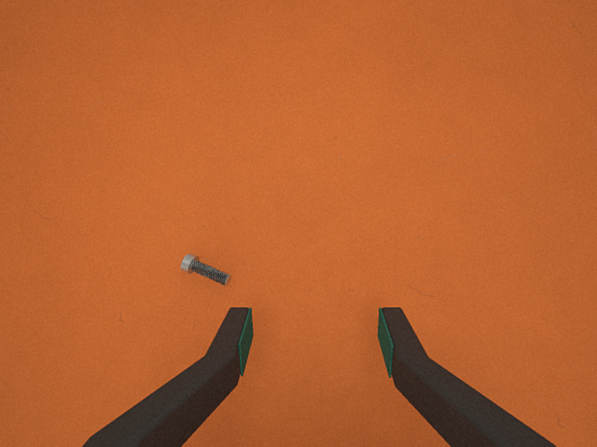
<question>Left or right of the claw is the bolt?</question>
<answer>Hmm, left.</answer>
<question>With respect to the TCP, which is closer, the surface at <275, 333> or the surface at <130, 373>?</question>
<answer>It's the surface at <275, 333>.</answer>
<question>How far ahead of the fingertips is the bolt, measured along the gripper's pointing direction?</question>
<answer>Still 30 mm.</answer>
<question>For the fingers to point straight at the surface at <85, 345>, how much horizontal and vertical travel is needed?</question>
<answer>Roughly 110 mm left and 29 mm down.</answer>
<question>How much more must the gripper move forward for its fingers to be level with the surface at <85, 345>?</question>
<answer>It's 19 mm.</answer>
